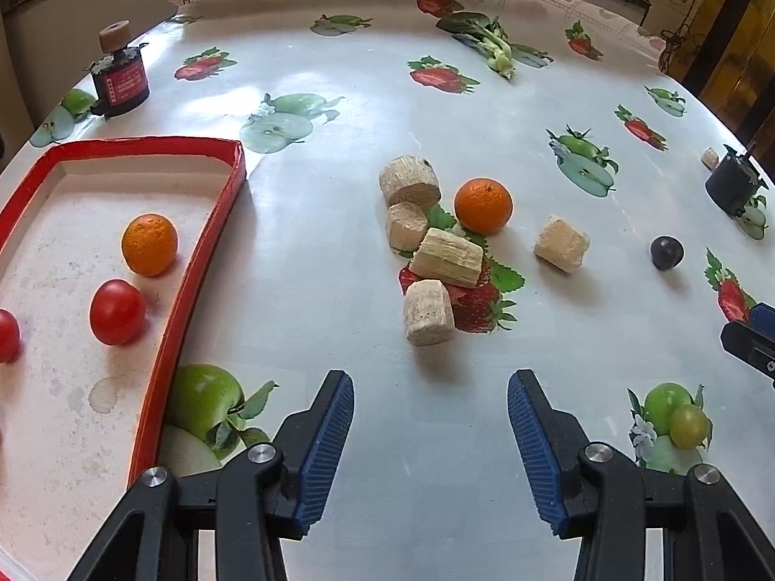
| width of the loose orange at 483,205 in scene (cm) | 4 |
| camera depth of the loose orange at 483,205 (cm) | 22 |
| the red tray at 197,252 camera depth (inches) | 6 |
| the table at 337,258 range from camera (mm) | 214 |
